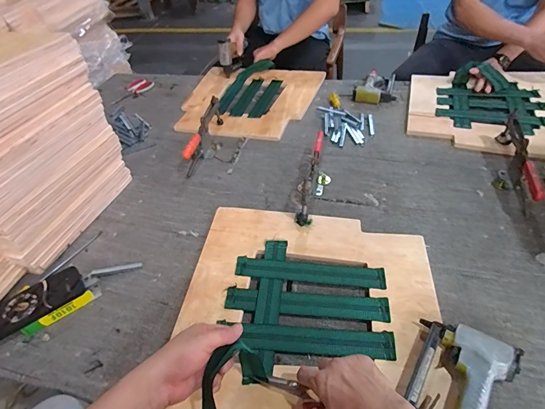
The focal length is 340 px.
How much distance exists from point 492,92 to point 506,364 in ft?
3.018

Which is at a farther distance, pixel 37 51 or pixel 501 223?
pixel 501 223

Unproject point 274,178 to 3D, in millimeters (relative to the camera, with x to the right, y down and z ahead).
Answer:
(4, -72, 924)

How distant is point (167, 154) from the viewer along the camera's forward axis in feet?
3.470

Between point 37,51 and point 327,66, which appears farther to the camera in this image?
point 327,66

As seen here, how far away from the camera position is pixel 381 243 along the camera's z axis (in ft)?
2.345

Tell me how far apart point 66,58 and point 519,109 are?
1.220 metres

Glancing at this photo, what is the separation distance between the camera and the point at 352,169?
91.5cm

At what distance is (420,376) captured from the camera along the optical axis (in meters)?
0.506

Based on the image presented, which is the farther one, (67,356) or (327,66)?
(327,66)

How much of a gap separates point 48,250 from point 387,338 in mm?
724

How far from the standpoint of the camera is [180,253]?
76.1 cm

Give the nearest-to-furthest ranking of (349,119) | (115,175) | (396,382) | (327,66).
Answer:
(396,382) < (115,175) < (349,119) < (327,66)

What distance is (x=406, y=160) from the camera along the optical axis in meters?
0.923

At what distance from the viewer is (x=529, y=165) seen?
74.6cm

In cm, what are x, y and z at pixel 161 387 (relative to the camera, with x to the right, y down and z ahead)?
(-13.6, 22.4, 41.7)

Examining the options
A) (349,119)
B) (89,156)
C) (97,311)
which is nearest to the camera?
(97,311)

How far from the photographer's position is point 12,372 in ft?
1.995

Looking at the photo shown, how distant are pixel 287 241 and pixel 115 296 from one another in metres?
0.372

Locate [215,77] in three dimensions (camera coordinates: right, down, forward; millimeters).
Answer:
(-229, -515, 1373)

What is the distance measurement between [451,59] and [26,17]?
1750mm

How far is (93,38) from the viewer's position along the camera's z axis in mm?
1603

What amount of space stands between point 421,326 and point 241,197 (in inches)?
19.87
